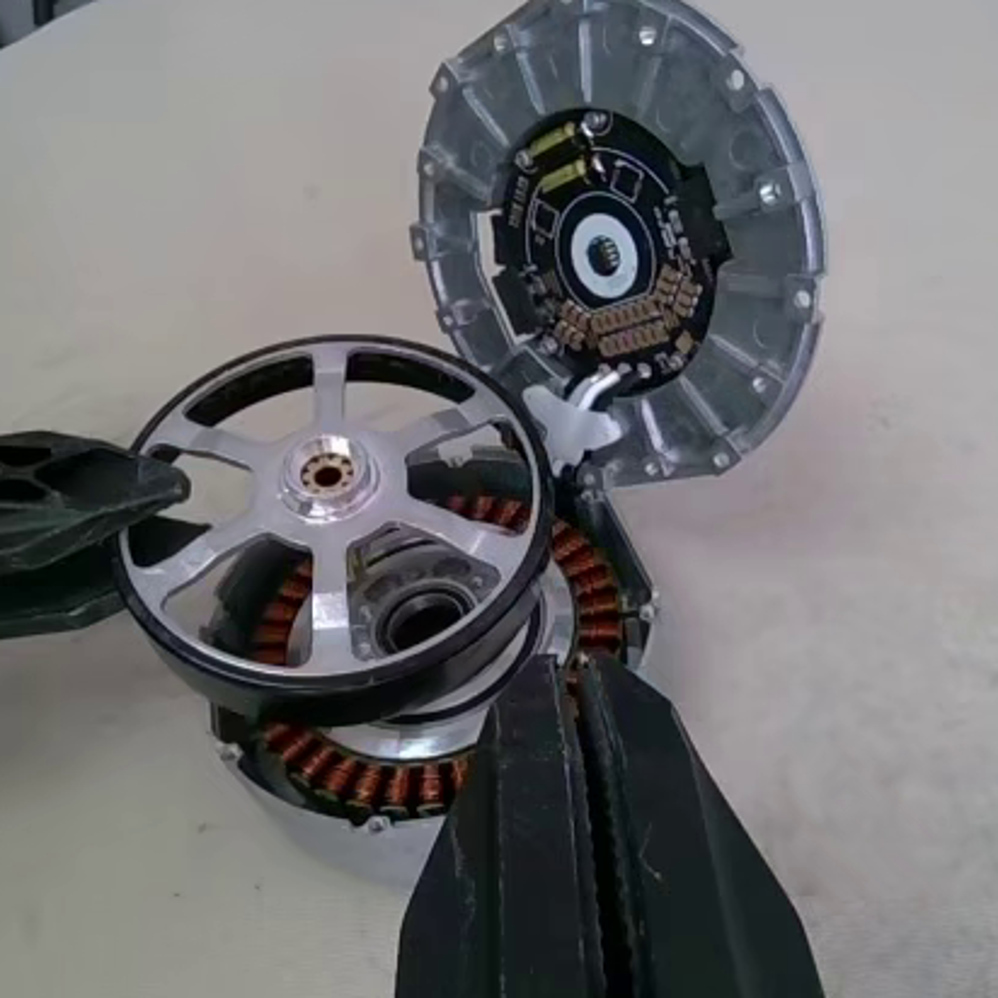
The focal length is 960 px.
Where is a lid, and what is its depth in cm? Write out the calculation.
Location: (618, 226)
Edge pixels: (476, 41), (774, 427)
Apparent span = sqrt((774 - 476)**2 + (427 - 41)**2) = 488 px
True span ~ 8.6 cm
Depth = focal length * true span / apparent span = 960 * 8.6 / 488 = 16.9 cm
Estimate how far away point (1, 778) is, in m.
0.218
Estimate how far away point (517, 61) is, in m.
0.164
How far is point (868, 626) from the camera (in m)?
0.197
